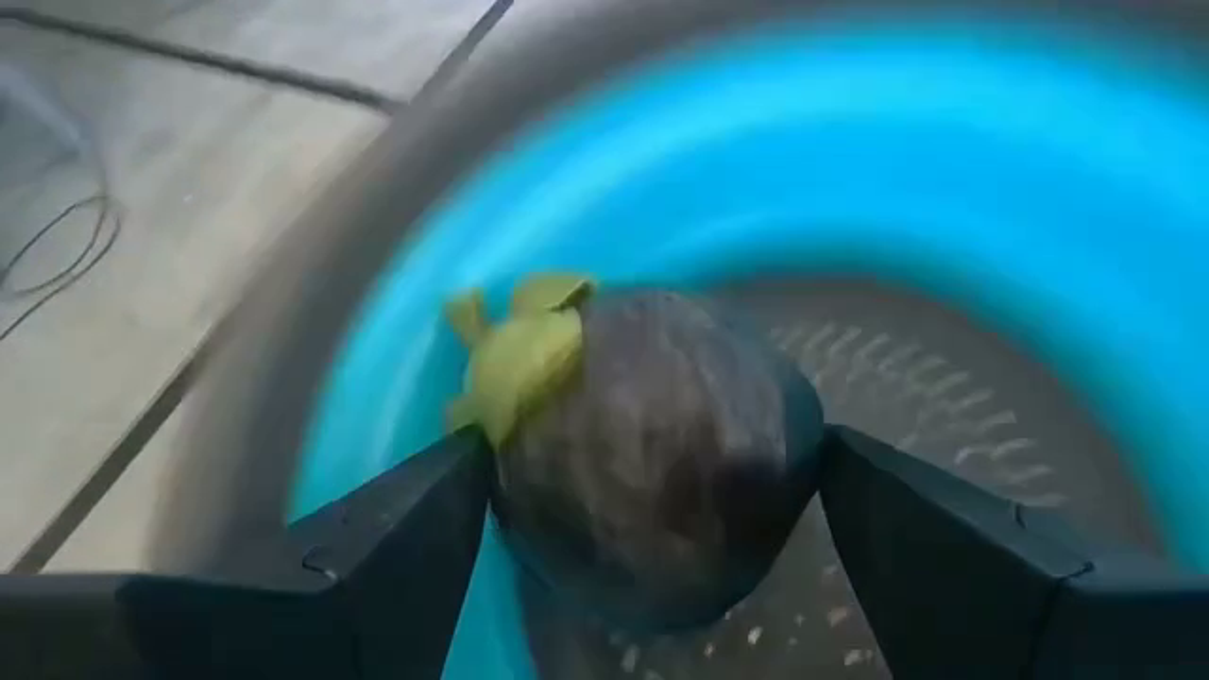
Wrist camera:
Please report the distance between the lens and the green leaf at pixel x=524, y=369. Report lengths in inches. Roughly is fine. 4 inches or so.
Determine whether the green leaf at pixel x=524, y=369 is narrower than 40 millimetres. Yes
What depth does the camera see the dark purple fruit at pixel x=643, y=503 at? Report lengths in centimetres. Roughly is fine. The depth is 9 centimetres.
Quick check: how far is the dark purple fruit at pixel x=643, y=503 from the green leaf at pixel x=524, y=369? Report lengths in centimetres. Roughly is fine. That's roughly 3 centimetres.
